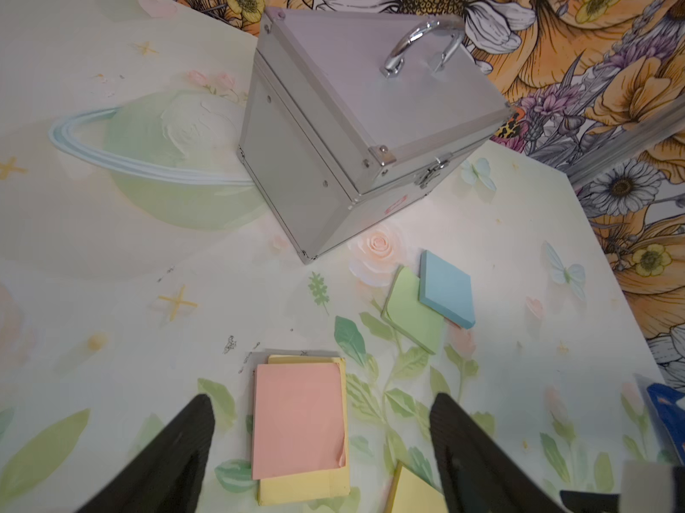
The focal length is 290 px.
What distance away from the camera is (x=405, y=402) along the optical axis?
314mm

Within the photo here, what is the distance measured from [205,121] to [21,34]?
0.208m

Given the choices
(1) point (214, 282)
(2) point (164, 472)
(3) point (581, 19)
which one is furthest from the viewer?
(3) point (581, 19)

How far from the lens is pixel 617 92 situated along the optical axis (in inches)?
23.66

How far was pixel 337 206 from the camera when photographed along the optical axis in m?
0.248

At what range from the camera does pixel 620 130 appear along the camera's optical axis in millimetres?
686

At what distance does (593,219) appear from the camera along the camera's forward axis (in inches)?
29.85

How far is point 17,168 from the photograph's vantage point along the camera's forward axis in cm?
24.1

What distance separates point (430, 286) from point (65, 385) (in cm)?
36.2

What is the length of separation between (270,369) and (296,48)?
24.5 centimetres

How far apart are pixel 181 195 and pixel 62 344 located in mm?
158

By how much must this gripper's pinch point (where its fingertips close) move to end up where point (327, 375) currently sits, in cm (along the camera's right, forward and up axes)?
(-0.9, 16.9, -5.3)

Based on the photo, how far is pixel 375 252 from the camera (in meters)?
0.383

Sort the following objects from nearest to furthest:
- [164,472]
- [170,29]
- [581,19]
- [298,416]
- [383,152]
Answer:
1. [164,472]
2. [383,152]
3. [298,416]
4. [170,29]
5. [581,19]

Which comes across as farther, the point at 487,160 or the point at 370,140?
the point at 487,160

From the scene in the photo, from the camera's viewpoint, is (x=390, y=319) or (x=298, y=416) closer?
(x=298, y=416)

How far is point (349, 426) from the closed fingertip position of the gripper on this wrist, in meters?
0.210

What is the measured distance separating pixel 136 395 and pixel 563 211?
0.811m

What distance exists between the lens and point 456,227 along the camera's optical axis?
1.575ft

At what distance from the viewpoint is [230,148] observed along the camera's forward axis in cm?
34.9

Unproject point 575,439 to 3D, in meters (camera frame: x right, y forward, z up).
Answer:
(0.300, 0.399, -0.222)

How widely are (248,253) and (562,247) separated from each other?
61.1 cm

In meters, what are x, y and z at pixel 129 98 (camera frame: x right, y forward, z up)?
(-0.250, 0.317, 0.173)

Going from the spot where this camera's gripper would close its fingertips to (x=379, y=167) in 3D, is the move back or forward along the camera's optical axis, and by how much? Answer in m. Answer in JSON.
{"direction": "forward", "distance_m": 0.107}

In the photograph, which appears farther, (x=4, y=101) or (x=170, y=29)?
(x=170, y=29)

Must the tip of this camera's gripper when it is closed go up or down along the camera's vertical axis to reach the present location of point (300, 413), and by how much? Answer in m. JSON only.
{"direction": "down", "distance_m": 0.075}

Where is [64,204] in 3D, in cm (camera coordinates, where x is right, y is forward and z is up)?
(-25.4, 24.7, 4.5)
